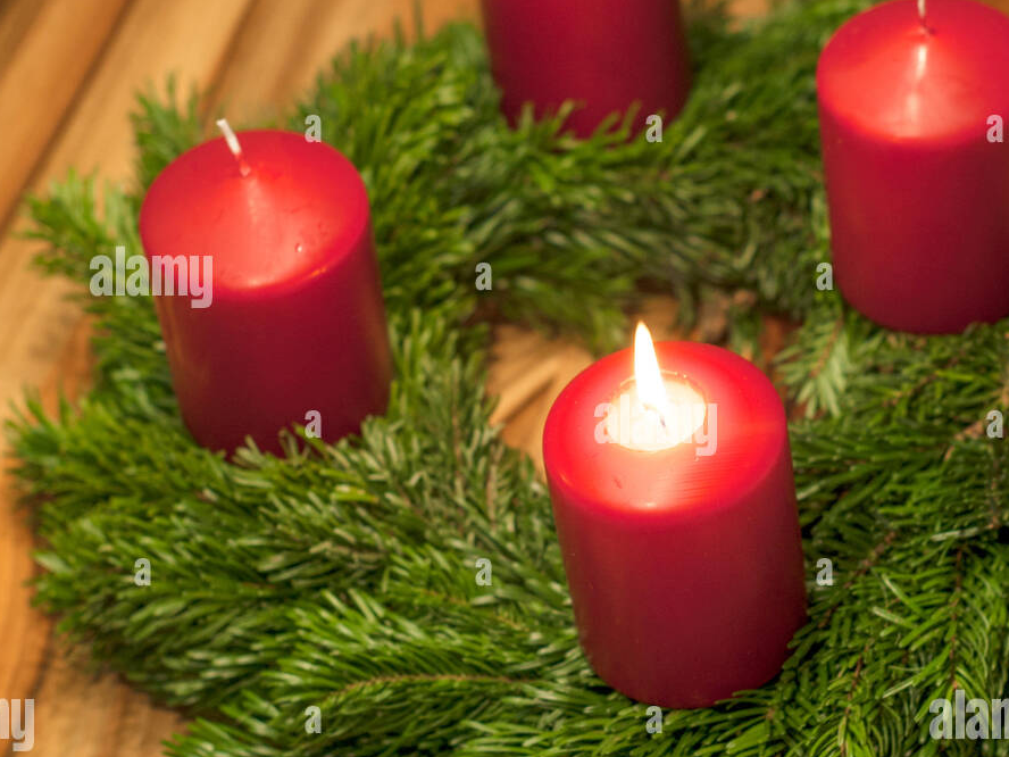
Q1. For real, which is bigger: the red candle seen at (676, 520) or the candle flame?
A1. the red candle

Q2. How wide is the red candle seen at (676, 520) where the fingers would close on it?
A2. 5.4 cm

